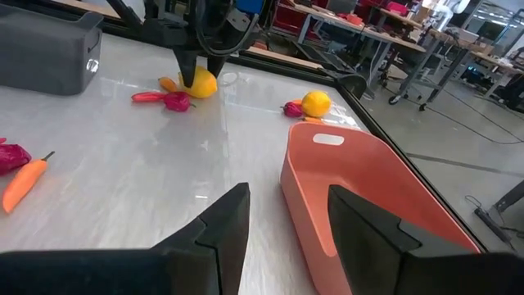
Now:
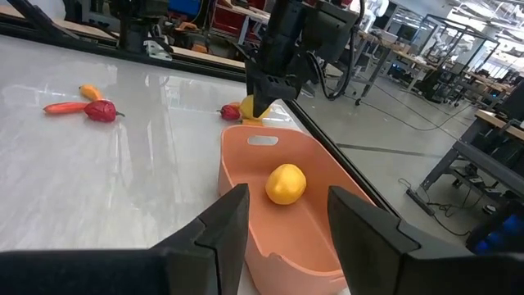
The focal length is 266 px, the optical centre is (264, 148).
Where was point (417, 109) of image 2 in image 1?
[495, 119]
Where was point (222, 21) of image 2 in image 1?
[283, 20]
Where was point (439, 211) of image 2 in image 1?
[516, 238]
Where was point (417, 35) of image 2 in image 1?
[504, 34]
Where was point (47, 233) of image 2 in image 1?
[132, 208]
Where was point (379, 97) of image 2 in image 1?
[449, 104]
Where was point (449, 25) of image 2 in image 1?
out of view
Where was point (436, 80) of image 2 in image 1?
[523, 86]
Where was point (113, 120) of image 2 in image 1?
[186, 111]
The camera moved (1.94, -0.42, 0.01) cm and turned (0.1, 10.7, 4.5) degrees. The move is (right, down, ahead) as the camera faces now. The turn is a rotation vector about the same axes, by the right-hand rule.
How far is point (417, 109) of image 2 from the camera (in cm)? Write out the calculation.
In image 1: (495, 119)
Lens distortion: small
With the camera's turn undone = (495, 119) rotated by (-0.1, -10.7, -4.5) degrees = (417, 109)
Parallax in x = 417 - 417 = 0 px, too small to triangulate
Depth ≈ 501.6 cm
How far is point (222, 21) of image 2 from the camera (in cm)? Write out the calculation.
In image 1: (283, 20)
Lens distortion: small
With the camera's turn undone = (283, 20) rotated by (-0.1, -10.7, -4.5) degrees = (223, 20)
Parallax in x = 223 - 222 = 1 px, too small to triangulate
Depth ≈ 351.7 cm
